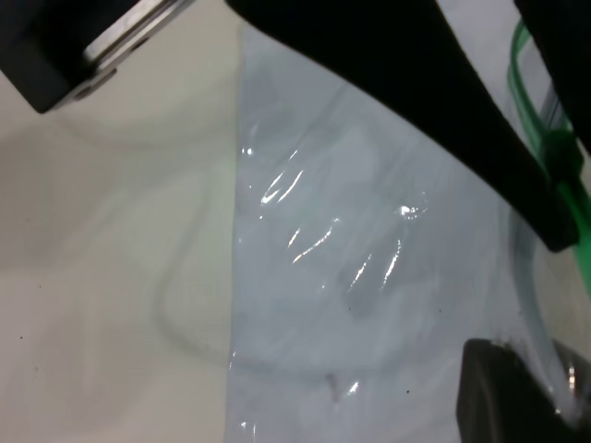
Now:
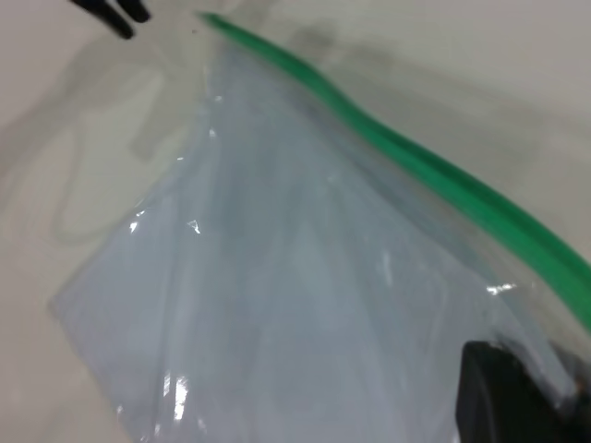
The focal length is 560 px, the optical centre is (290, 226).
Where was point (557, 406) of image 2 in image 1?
on the gripper
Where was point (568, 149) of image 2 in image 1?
out of view
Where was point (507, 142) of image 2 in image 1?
out of view
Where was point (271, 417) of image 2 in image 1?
out of view
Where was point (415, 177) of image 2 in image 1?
out of view
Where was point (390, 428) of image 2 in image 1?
out of view
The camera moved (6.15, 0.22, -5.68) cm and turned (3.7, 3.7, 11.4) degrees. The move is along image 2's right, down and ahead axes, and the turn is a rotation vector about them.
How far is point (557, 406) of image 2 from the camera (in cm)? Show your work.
In image 1: it moves with the camera, so can't triangulate
Depth: about 11.6 cm
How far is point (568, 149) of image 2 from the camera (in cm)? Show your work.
In image 1: out of view, so can't triangulate
Depth: about 27.0 cm
